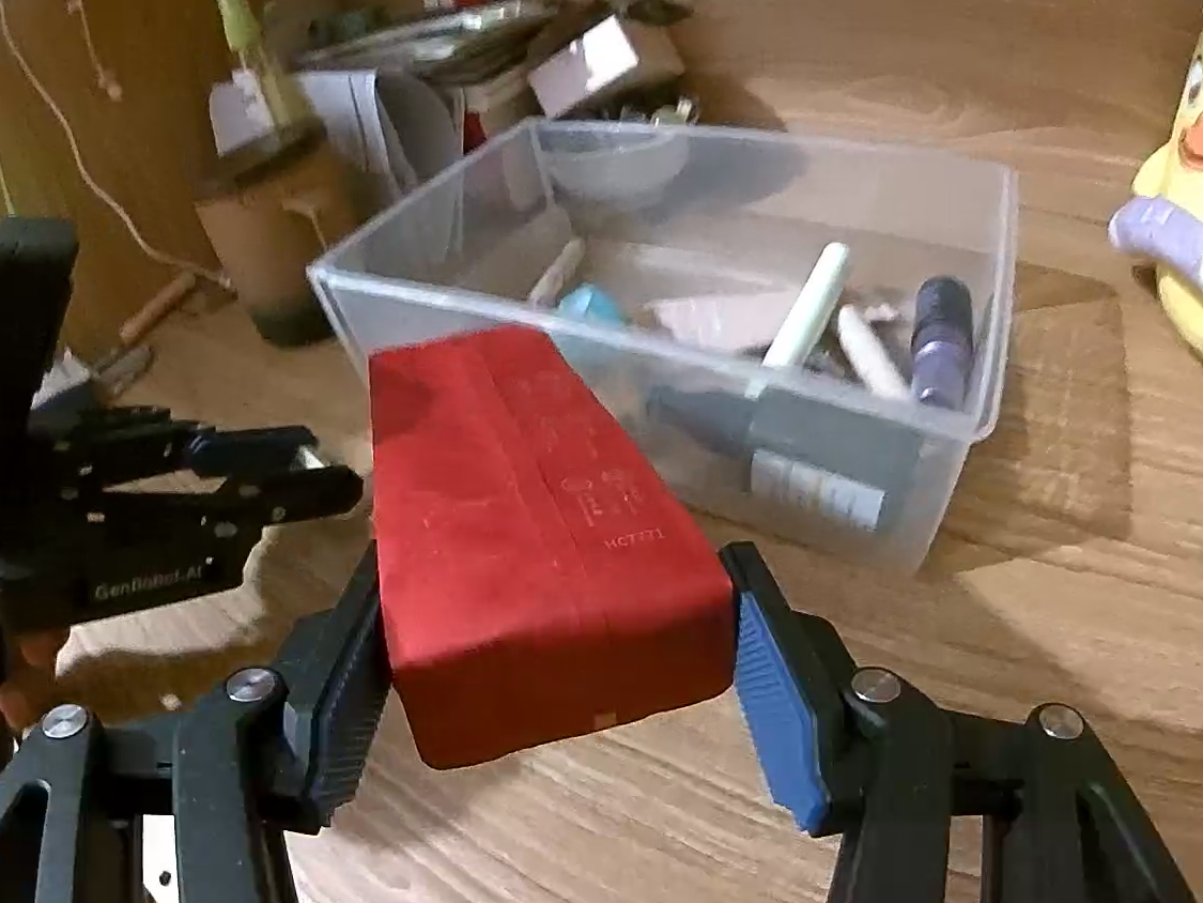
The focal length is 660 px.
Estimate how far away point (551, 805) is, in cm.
15.7
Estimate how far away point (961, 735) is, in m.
0.067
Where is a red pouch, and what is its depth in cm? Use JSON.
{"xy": [554, 598], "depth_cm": 9.8}
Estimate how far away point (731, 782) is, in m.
0.151
